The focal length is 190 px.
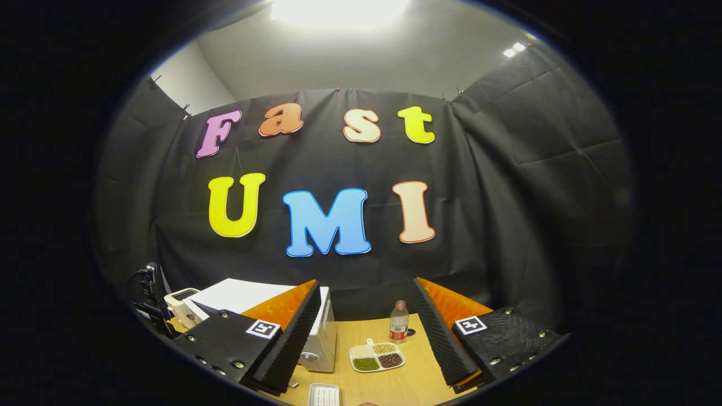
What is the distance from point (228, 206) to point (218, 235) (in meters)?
0.159

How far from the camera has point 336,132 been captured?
77.9 centimetres

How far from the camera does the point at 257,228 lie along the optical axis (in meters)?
0.655

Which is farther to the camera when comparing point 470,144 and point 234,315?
point 470,144

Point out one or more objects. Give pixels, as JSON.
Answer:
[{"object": "blown-out ceiling light", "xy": [338, 8]}]

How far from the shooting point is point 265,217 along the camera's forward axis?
2.195 ft

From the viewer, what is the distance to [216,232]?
23.39 inches

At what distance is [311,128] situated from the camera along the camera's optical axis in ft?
2.482

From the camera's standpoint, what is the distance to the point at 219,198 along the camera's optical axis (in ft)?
2.000

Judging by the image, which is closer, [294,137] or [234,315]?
[234,315]

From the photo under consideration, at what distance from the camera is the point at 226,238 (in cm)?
60.8

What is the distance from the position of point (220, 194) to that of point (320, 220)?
48.9 centimetres

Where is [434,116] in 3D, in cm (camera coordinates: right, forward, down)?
(42.8, 87.7, -60.6)

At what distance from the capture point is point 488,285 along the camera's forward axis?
23.84 inches

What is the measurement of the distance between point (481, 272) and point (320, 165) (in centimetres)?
93.2

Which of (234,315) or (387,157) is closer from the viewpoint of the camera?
(234,315)

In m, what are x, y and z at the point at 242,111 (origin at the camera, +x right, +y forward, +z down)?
(-0.667, 0.692, -0.601)

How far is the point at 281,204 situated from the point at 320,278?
383mm
